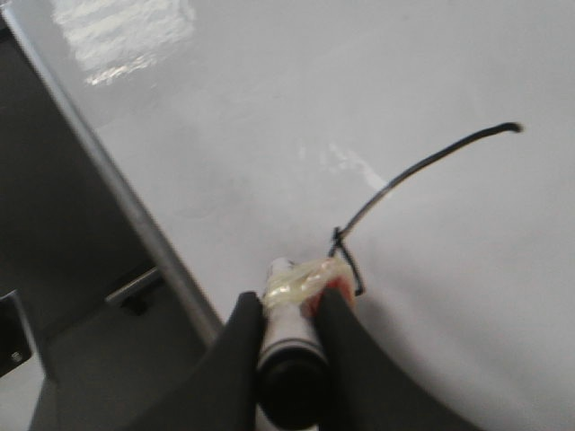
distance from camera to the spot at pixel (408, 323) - 18.9 cm
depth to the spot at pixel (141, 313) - 133.3 cm
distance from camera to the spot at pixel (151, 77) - 35.6 cm
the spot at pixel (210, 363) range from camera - 7.9 cm
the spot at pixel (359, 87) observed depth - 21.6 cm
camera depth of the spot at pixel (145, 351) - 126.3 cm
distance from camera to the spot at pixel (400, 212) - 19.6 cm
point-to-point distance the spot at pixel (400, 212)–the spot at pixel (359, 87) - 6.6 cm
